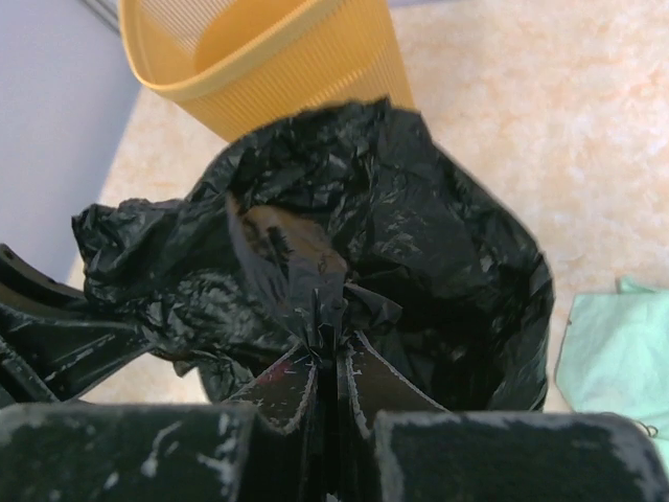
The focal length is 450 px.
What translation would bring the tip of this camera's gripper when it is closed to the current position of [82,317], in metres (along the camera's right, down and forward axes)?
(-0.164, 0.022, 0.148)

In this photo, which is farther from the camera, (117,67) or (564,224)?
(117,67)

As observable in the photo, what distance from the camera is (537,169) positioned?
544 millimetres

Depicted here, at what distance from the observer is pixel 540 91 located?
57.5cm

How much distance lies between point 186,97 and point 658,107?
0.52 m

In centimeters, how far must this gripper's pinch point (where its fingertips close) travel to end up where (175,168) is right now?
73.3

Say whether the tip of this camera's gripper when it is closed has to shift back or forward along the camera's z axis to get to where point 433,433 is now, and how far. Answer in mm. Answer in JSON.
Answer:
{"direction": "back", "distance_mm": 117}

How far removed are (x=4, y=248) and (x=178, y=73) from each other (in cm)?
26.9

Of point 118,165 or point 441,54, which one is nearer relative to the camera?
point 441,54

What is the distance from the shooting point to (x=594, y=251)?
0.49 metres

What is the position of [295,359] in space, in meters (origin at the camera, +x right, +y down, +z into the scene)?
(-0.009, 0.024, 0.099)

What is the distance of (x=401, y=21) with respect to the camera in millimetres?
708

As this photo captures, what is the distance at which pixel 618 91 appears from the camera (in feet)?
1.75

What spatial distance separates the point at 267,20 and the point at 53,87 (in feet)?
1.59

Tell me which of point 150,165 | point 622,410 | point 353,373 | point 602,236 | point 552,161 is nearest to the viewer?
point 353,373

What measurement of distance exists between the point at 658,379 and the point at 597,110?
1.044ft

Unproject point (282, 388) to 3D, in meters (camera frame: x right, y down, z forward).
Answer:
(-0.009, 0.025, 0.083)

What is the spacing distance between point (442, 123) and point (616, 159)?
21.8 centimetres

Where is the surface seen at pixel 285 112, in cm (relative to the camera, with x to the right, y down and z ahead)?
(-4.6, -13.1, 43.0)

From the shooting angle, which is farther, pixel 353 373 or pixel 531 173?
pixel 531 173

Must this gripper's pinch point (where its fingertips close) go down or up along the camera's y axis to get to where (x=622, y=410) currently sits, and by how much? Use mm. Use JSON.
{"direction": "down", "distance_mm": 128}

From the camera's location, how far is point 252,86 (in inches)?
15.44

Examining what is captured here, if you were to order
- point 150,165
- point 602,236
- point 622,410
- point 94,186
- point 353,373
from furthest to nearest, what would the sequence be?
point 94,186 > point 150,165 > point 602,236 > point 622,410 > point 353,373

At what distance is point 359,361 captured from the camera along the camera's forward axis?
97 mm

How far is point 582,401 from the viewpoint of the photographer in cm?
42.5

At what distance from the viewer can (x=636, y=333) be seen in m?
0.42

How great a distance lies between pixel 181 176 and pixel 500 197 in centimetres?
53.2
